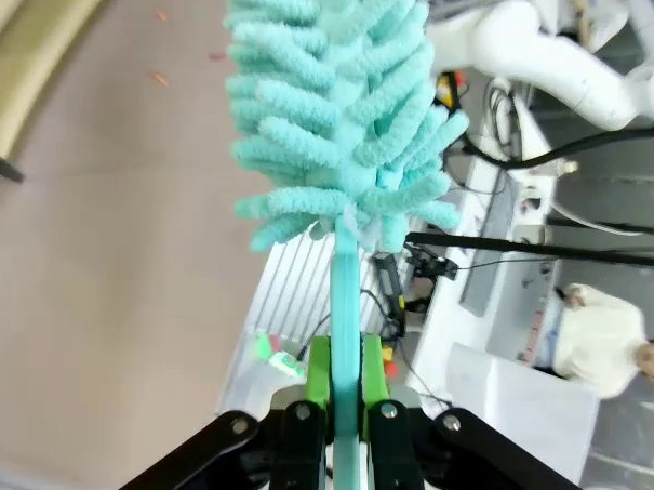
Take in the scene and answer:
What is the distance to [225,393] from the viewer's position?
0.580 metres

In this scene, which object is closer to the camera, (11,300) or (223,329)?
(11,300)

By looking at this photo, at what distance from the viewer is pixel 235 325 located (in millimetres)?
594

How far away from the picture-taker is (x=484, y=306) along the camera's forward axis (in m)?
1.071

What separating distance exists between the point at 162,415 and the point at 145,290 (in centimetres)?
19.2

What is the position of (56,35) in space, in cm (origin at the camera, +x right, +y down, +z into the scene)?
(-37.2, -29.6, 39.2)

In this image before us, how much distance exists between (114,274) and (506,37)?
0.778 m

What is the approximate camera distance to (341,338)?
122mm

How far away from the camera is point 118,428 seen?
18.27 inches

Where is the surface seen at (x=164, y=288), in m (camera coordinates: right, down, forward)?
(-0.231, 0.060, 0.521)

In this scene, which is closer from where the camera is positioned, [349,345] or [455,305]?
[349,345]

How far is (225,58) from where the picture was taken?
567mm

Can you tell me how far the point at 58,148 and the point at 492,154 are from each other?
112.5 cm

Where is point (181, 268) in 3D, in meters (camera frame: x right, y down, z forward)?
(-0.211, 0.033, 0.536)

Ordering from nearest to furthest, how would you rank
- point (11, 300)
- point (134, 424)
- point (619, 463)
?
point (11, 300) < point (134, 424) < point (619, 463)

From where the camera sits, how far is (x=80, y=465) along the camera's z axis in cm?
41.9

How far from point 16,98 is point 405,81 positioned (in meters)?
0.520

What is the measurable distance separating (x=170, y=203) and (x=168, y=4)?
318 millimetres

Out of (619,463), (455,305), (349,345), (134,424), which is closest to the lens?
(349,345)

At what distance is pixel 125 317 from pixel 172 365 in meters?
0.101

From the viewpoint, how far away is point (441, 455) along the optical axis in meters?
0.089

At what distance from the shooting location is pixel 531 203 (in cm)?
130.8
